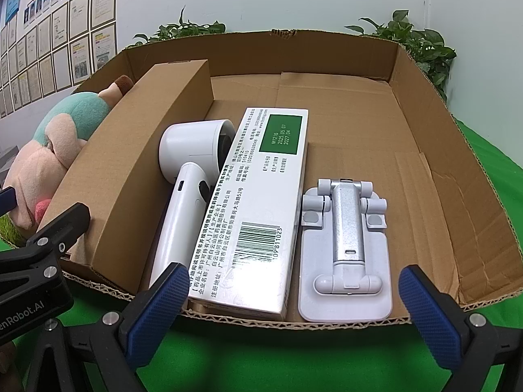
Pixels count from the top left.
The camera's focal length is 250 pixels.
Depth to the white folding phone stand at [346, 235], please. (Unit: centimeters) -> 16.6cm
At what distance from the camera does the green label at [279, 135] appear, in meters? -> 0.204m
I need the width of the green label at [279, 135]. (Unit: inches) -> 1.2in
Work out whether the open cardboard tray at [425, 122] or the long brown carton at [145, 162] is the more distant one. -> the open cardboard tray
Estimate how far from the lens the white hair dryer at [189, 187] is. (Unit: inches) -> 6.8in
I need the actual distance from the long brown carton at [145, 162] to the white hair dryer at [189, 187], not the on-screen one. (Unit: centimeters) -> 4.2cm
